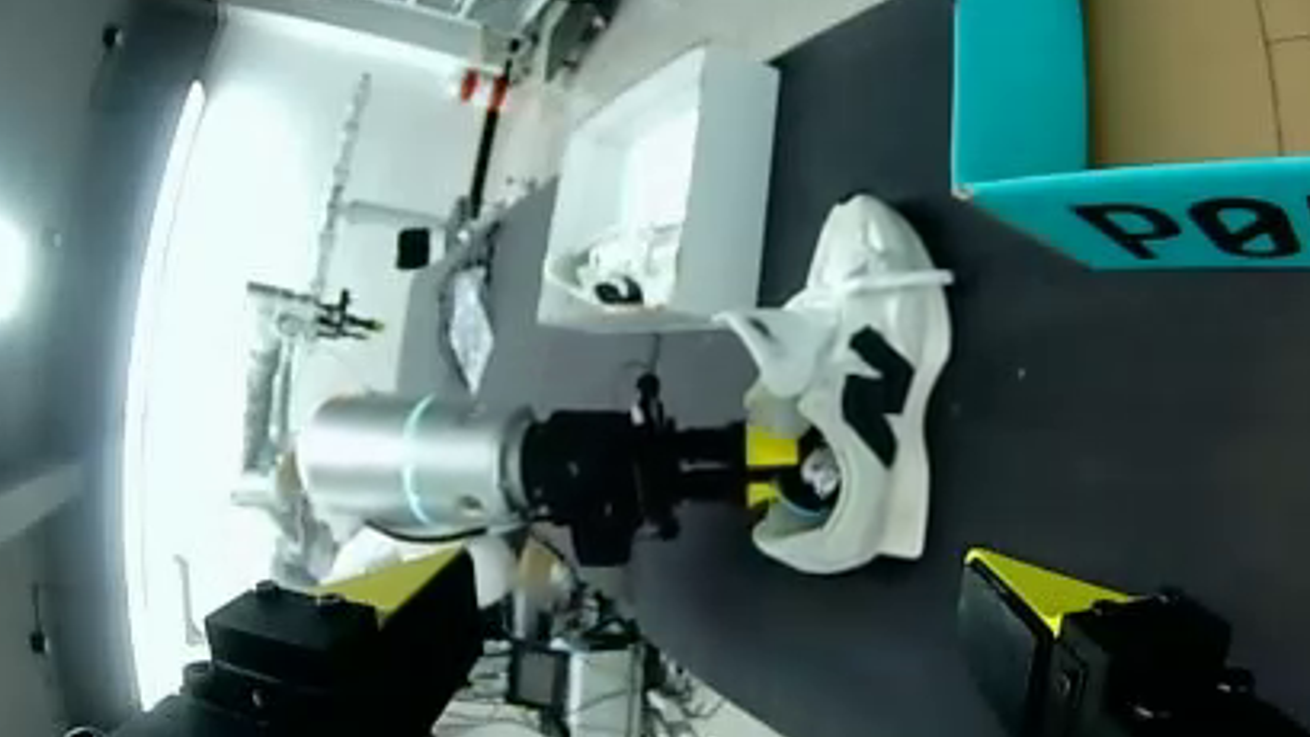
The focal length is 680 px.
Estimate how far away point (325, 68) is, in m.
4.236
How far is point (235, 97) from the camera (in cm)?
384.6
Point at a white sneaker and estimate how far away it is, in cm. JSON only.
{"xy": [850, 354], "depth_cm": 46.4}
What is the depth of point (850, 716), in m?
0.495
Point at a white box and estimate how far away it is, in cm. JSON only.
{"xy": [712, 129], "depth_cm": 66.7}
